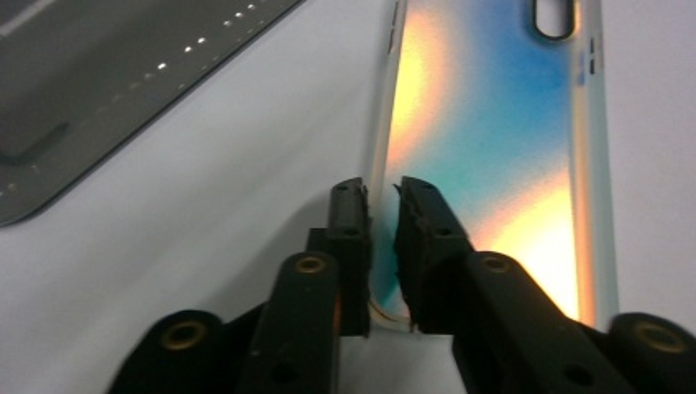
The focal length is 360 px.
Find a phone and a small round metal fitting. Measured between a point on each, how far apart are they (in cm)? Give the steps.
Phone: at (499, 135), depth ~ 12.5 cm
Small round metal fitting: at (187, 332), depth ~ 5.6 cm
Difference across the image ~ 8.9 cm
Depth difference = 12.5 - 5.6 = 6.9 cm
Straight-line distance = sqrt(difference across the image**2 + depth difference**2) = sqrt(8.9**2 + 6.9**2) = 11.3 cm
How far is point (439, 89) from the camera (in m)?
0.130
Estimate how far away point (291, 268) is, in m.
0.064
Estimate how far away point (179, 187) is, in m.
0.116
